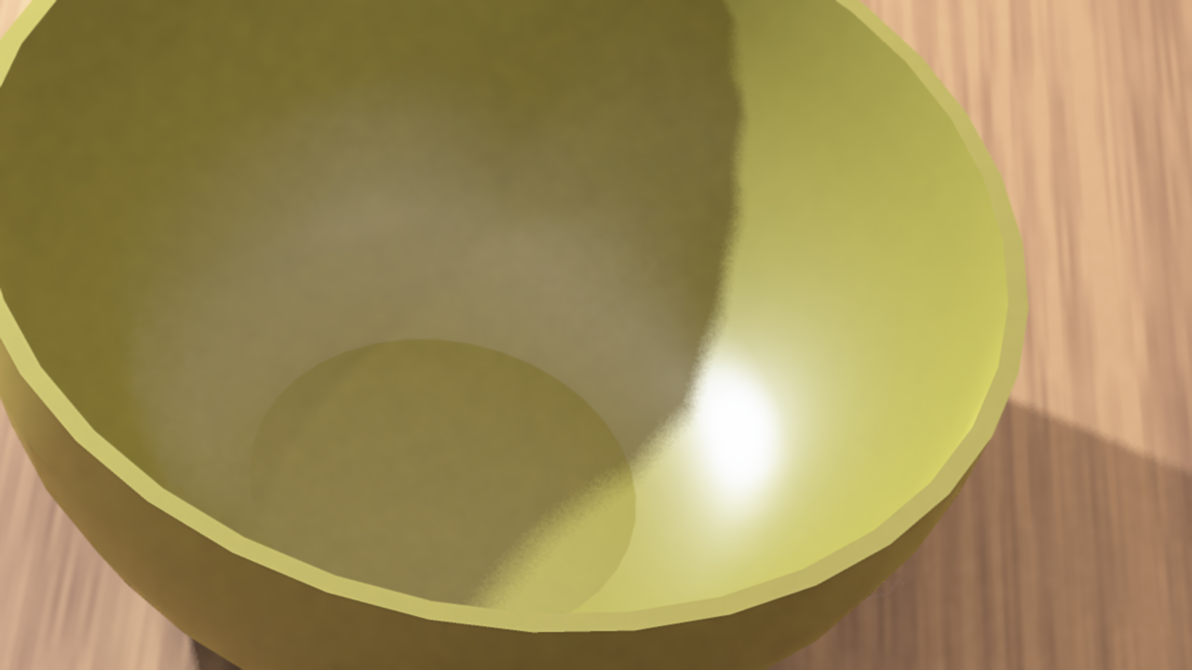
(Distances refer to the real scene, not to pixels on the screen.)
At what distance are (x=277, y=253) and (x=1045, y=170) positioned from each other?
0.15 m

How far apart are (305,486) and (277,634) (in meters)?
0.08

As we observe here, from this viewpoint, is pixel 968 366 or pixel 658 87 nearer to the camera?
pixel 968 366

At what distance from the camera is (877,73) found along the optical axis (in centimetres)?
53.2

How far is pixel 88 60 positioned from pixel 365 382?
2.72 inches

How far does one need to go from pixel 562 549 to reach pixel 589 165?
68 mm

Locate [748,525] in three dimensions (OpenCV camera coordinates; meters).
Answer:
(0.023, 0.029, 0.532)

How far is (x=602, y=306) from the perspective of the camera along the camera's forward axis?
561mm

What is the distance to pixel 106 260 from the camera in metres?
0.53

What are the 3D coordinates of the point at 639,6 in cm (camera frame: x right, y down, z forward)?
(0.7, -5.3, 55.3)

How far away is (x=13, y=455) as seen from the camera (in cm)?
53.1

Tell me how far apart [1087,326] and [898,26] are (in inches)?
3.01

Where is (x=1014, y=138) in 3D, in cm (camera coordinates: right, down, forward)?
(7.5, -3.5, 61.9)

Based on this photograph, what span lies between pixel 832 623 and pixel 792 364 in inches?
3.03

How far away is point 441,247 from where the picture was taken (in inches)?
22.16

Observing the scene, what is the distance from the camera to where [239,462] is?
1.745ft

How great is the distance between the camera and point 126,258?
0.53 metres

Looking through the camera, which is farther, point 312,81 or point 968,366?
point 312,81

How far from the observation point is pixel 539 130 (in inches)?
22.14

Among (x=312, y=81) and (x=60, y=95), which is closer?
(x=60, y=95)

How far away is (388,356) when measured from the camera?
1.812 feet
